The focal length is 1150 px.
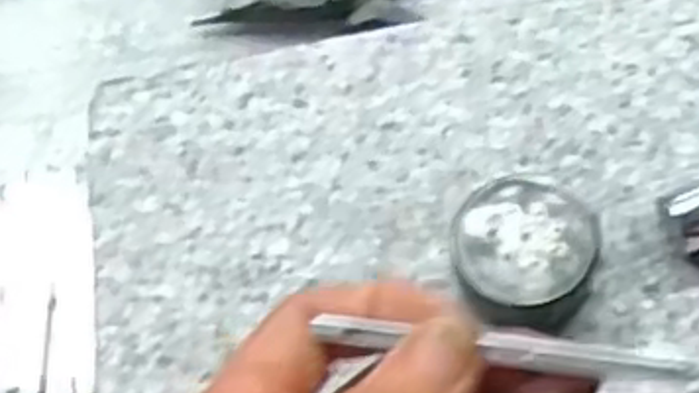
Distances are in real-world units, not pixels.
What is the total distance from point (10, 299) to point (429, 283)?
0.166 metres

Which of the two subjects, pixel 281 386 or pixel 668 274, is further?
pixel 668 274

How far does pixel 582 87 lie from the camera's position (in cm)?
34.2

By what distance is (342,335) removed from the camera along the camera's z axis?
0.823 ft

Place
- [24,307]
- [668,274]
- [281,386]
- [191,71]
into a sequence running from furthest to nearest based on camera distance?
[24,307], [191,71], [668,274], [281,386]

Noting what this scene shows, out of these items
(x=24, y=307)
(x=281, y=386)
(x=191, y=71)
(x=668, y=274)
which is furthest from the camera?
(x=24, y=307)

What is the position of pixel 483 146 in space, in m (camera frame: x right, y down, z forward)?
(0.040, -0.015, 0.339)

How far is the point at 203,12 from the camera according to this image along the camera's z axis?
46.4 cm

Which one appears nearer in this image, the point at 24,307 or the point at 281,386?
the point at 281,386

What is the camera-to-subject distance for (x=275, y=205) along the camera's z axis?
338 millimetres

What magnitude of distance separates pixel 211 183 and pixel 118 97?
0.044m

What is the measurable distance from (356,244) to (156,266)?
57 millimetres

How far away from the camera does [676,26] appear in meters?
0.349

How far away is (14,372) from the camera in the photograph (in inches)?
15.79

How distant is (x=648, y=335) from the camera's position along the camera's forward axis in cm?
30.5

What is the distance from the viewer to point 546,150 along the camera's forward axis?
0.334 m

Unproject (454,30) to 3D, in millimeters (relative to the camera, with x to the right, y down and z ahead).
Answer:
(33, -52, 356)

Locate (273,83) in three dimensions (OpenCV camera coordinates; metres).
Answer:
(-0.023, -0.035, 0.357)

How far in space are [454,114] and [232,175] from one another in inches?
2.70

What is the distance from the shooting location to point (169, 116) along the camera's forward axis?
354mm

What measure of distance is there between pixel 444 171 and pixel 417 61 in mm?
39

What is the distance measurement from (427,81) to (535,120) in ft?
0.117
